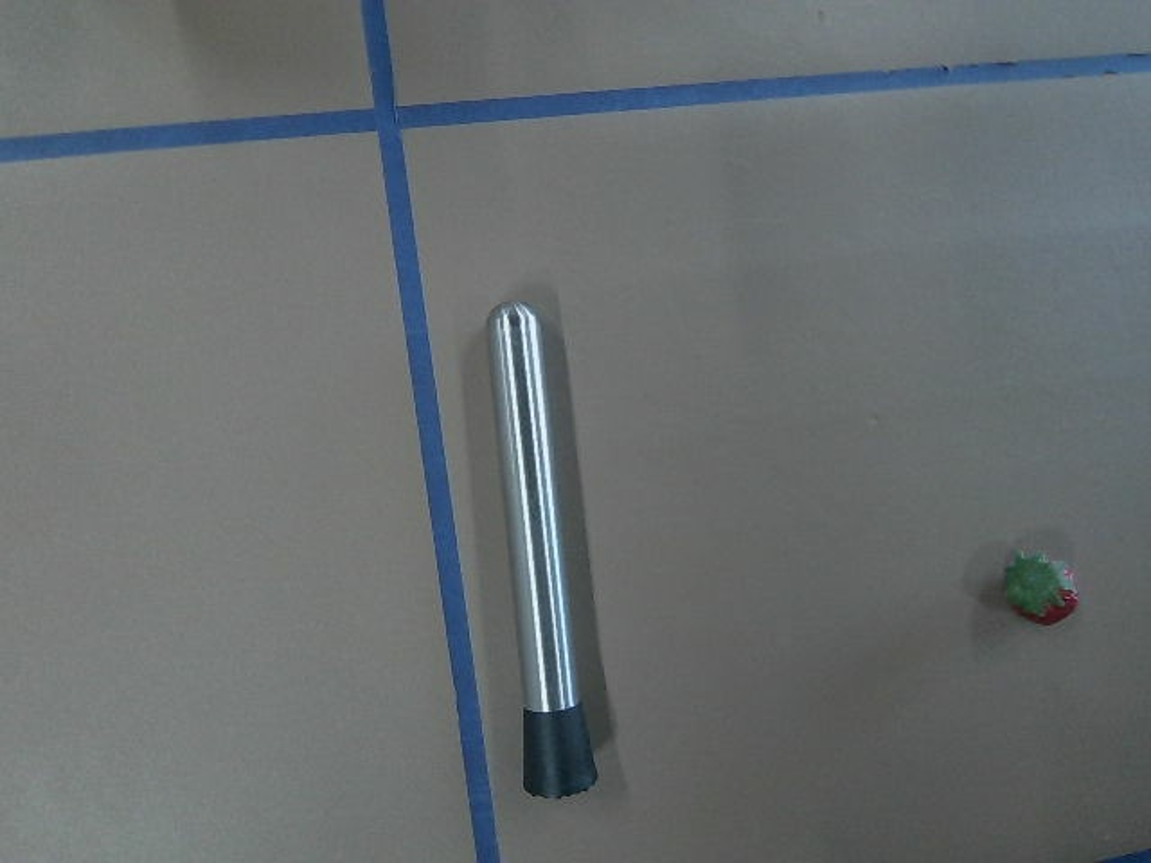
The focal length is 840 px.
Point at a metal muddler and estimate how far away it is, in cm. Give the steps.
Position in the image: (558, 747)
Edge pixels: (523, 305), (561, 794)
Size in pixels = √((561 − 523)² + (794 − 305)²) = 490 px
Physical size ≈ 20.7 cm
Depth = focal length × physical size / size in pixels = 840 × 20.7 / 490 = 35.5 cm
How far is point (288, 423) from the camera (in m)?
0.36
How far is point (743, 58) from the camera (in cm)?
38.6
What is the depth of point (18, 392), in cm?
34.2
